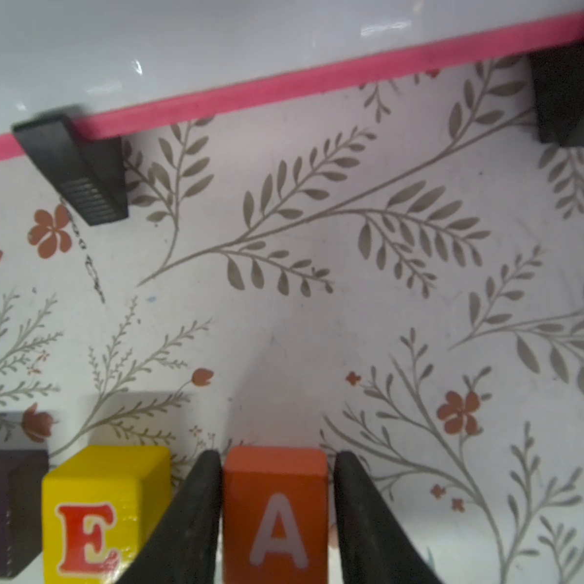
Held up as a printed transparency and seen from its reverse side, which side of the pink bar would the block at pixel (273, 479) be on, left or right?
Options: right | left
Answer: right
Camera's view: is leftward or rightward the way to push the pink bar so it ends up touching the block at pixel (273, 479)?
Options: rightward | leftward
Answer: leftward
Calling sorted(objects, key=lambda o: o.y) on pixel coordinates with y pointing down, which is last, the block at pixel (273, 479) or the pink bar?
Options: the block | the pink bar
Answer: the block
